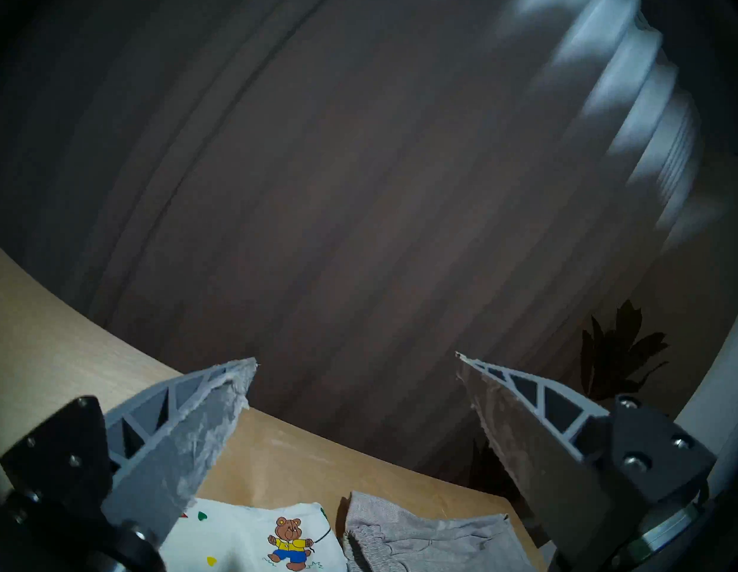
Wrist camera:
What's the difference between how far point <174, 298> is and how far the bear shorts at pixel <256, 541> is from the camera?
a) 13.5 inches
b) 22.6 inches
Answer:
b) 22.6 inches
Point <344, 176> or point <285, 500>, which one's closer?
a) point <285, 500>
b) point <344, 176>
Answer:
a) point <285, 500>
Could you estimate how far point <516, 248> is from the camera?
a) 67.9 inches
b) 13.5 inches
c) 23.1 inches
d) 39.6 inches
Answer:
d) 39.6 inches
